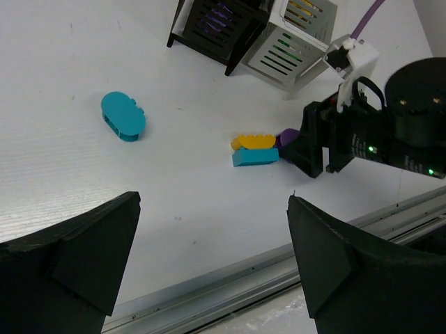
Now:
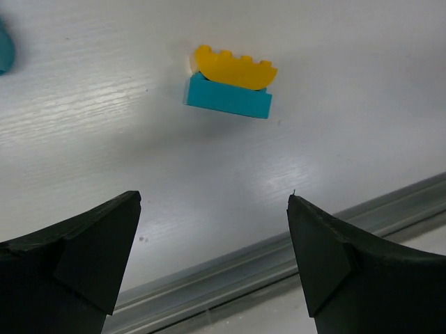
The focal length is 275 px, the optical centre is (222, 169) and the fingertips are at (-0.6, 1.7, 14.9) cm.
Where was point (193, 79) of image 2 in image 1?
[240, 149]
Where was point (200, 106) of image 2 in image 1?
[244, 162]
